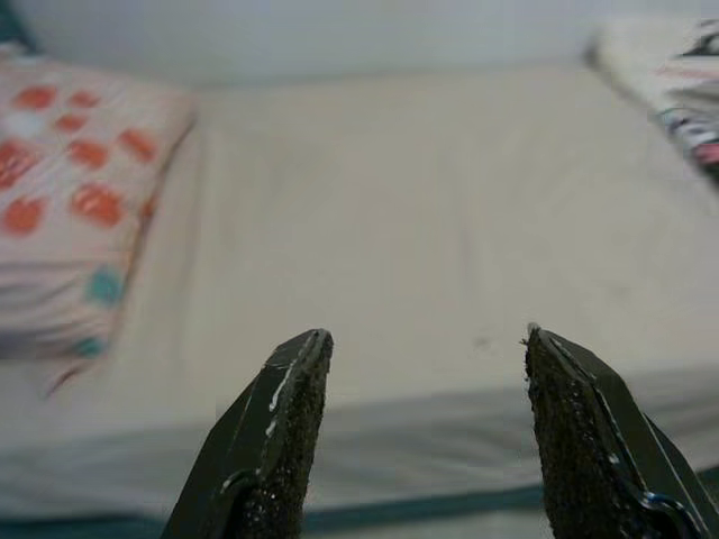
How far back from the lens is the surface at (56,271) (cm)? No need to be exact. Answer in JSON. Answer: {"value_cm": 54}
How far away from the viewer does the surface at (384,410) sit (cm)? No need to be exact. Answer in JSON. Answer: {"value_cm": 52}
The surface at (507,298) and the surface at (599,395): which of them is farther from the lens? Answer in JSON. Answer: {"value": "surface at (507,298)"}
